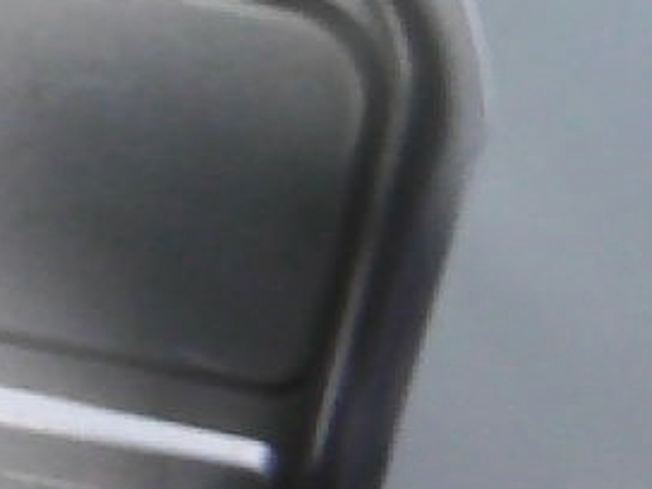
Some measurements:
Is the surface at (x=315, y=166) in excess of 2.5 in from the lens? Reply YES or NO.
YES

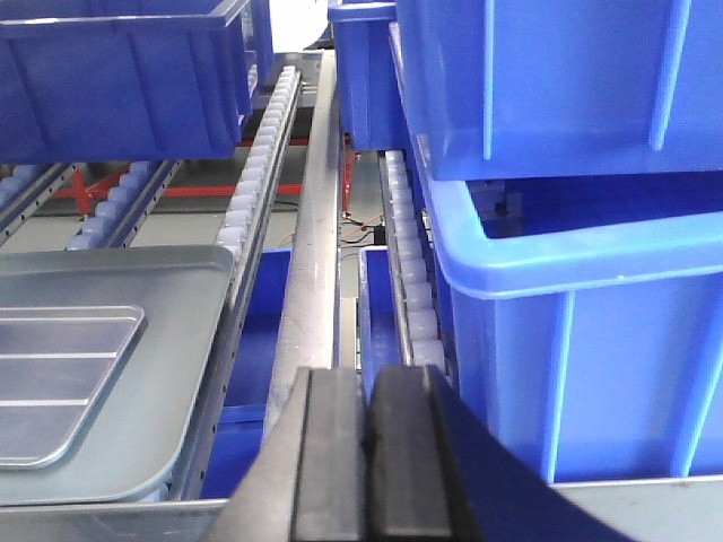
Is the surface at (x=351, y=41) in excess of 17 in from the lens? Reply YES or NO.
YES

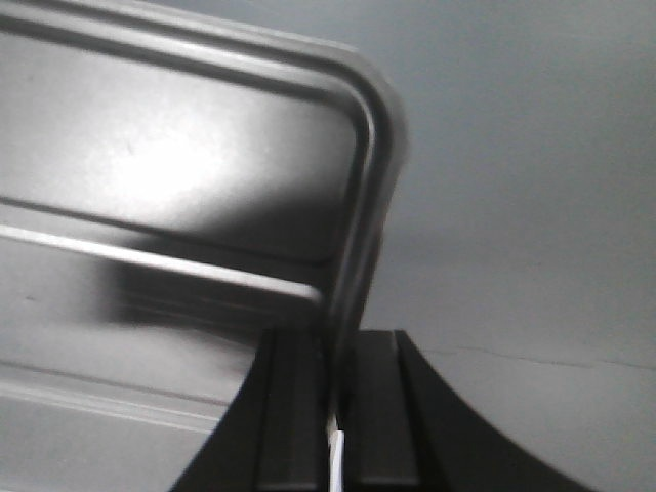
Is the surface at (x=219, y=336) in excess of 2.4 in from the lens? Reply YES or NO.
YES

